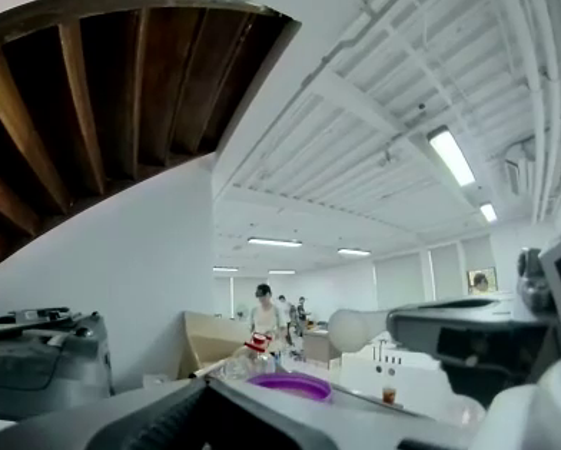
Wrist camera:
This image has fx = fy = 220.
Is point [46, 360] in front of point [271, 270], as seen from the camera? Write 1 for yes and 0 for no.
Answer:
1
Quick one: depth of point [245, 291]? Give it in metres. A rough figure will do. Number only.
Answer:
6.6
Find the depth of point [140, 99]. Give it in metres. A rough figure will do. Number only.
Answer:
1.0
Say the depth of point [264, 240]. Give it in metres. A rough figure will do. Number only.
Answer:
4.0
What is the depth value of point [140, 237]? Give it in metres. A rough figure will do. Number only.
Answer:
1.3
